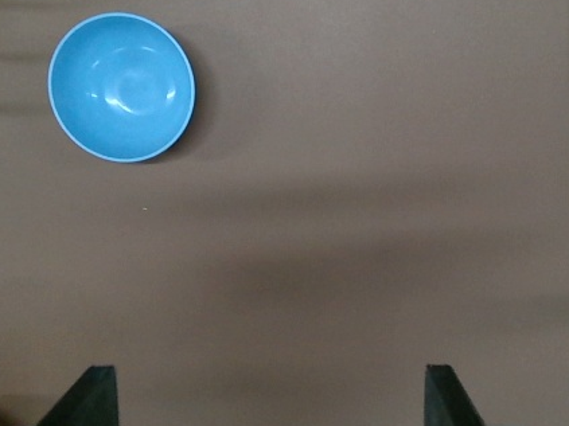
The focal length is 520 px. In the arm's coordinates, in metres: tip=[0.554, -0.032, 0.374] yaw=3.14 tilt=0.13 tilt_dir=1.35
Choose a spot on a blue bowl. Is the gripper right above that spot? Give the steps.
Blue bowl: pixel (120, 78)
Where the gripper would land: (305, 162)
Error right in the image ~ -0.179 m
Error up in the image ~ 0.089 m
Image right, in the arm's axes = (cos(yaw), sin(yaw)) = (cos(3.14), sin(3.14)) = (-1.000, 0.002)
Image up, in the arm's axes = (-sin(yaw), cos(yaw)) = (-0.002, -1.000)
Move = error right * image right + error up * image up = -0.179 * (-1.000, 0.002) + 0.089 * (-0.002, -1.000) = (0.179, -0.089) m
Goal = tip + move = (0.554, -0.032) + (0.179, -0.089) = (0.733, -0.121) m
Distance to move = sqrt(0.179**2 + (-0.089)**2) = 0.200 m
Lined up (within 0.02 m)? 0.200 >= 0.02, so no
